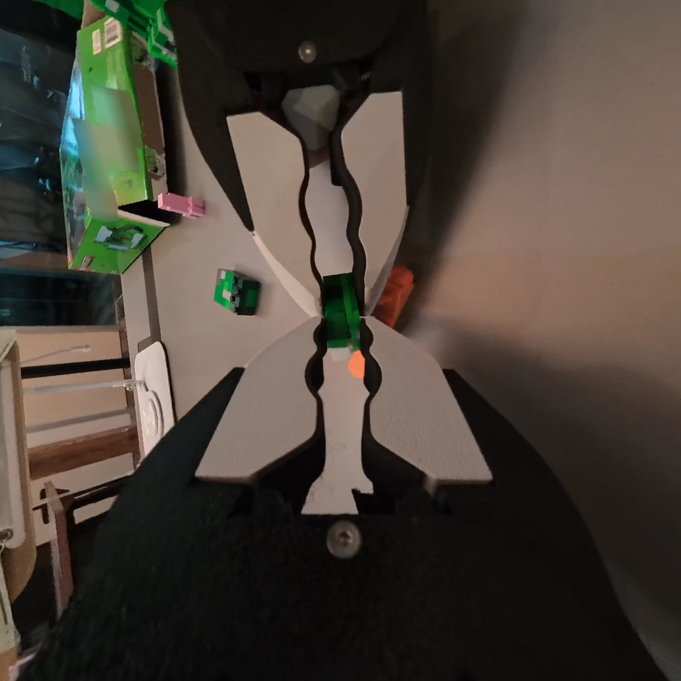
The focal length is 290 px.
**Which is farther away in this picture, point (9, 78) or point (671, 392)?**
Point (9, 78)

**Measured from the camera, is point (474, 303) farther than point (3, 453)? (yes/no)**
No

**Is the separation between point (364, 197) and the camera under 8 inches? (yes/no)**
Yes

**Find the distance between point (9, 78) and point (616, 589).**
162.2 inches

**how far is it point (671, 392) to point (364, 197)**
5.2 inches

